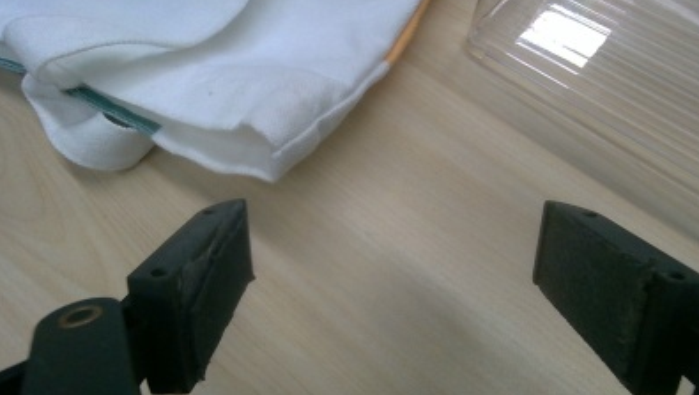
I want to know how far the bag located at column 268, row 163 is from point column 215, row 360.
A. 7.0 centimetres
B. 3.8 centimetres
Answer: A. 7.0 centimetres
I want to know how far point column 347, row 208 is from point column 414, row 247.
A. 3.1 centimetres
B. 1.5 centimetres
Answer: A. 3.1 centimetres
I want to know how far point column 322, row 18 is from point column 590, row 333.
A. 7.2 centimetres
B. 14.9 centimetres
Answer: B. 14.9 centimetres
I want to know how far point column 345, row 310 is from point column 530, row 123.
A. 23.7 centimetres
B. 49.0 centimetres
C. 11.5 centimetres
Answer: C. 11.5 centimetres
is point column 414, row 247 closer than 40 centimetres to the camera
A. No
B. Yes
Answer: B. Yes
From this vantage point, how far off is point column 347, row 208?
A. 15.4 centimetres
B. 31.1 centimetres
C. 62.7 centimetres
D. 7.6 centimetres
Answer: A. 15.4 centimetres
